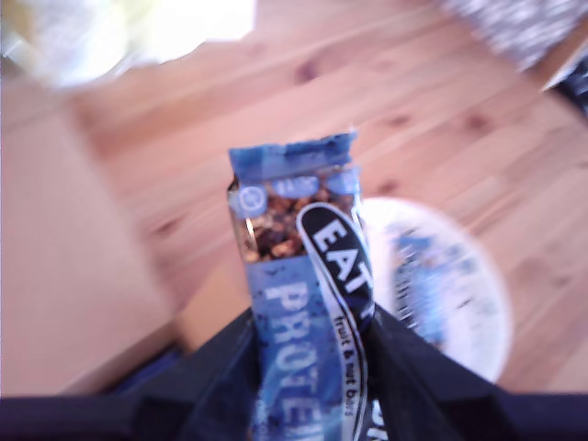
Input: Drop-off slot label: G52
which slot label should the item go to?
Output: It should go to slot G52.
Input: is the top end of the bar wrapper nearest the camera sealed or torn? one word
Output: Sealed
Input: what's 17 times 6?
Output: 17 times 6 is 102.
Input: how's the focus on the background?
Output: Blurry, out of focus
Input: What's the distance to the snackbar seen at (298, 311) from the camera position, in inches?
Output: It's about 4.4 inches away.
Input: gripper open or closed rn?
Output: It's closed around a blue-wrapped bar.
